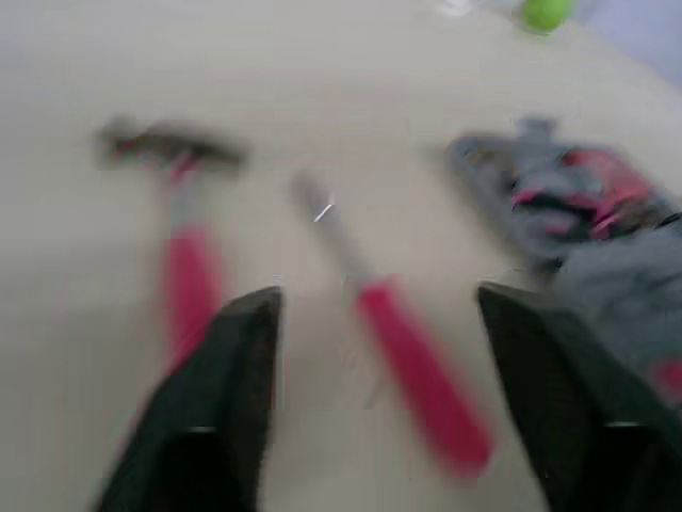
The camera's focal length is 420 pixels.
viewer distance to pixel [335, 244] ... 21.7 centimetres
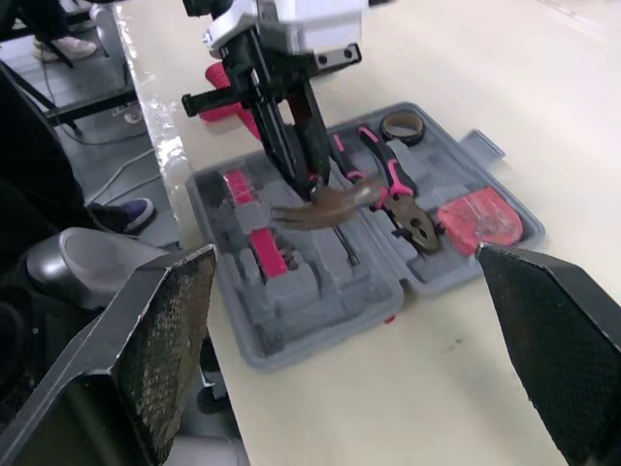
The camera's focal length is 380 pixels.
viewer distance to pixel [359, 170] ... 34.6 centimetres
